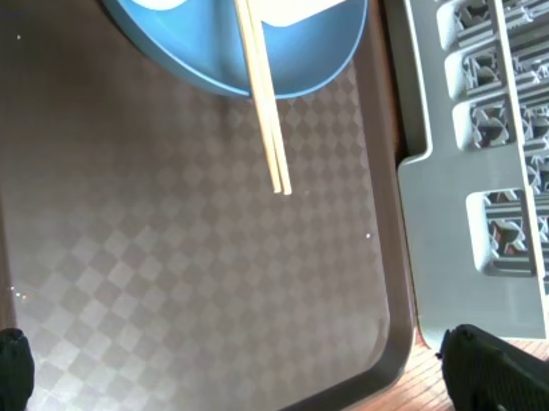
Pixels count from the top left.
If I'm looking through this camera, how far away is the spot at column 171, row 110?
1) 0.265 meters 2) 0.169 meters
1)
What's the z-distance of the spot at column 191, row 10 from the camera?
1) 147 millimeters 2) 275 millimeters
2)
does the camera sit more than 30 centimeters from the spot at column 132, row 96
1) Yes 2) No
2)
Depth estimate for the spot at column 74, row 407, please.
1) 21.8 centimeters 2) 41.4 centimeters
1)
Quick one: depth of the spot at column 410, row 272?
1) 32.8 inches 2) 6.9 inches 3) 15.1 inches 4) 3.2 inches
3)
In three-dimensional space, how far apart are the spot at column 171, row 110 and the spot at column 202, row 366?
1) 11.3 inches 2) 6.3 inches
2)
